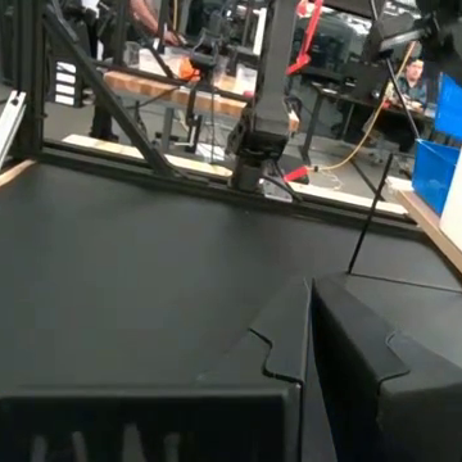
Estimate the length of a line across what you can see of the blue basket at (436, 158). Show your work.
True span ~ 7.0 cm
Opposite edges: (426, 202), (440, 143)
Span in pixels = sqrt((440 - 426)**2 + (202 - 143)**2) = 61 px
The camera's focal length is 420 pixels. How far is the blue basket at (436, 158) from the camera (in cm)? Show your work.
Depth = focal length * true span / span in pixels = 420 * 7.0 / 61 = 48.2 cm
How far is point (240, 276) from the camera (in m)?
0.530
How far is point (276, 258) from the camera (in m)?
0.595
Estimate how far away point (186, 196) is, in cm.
71.9
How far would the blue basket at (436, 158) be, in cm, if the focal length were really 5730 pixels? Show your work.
Depth = focal length * true span / span in pixels = 5730 * 7.0 / 61 = 657.5 cm
